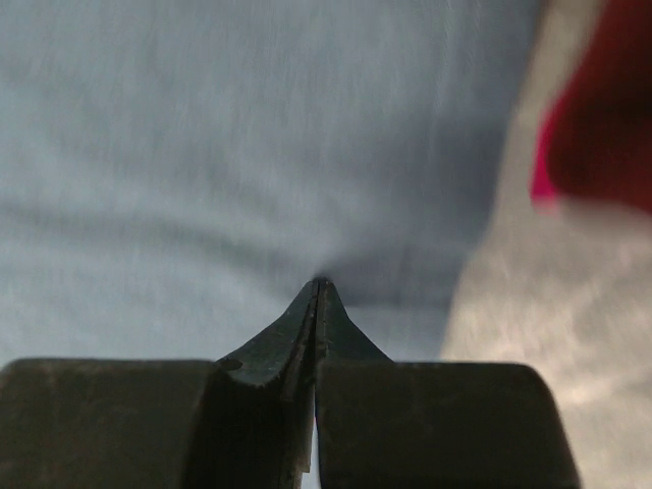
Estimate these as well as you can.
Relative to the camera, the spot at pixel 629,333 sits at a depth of 15.2 cm.
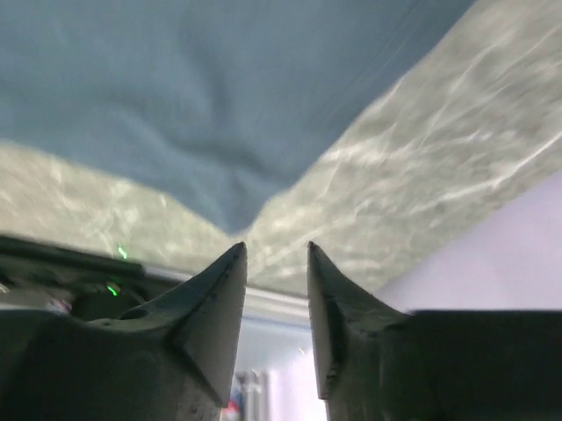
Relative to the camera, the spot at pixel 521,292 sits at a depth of 27.3 cm.
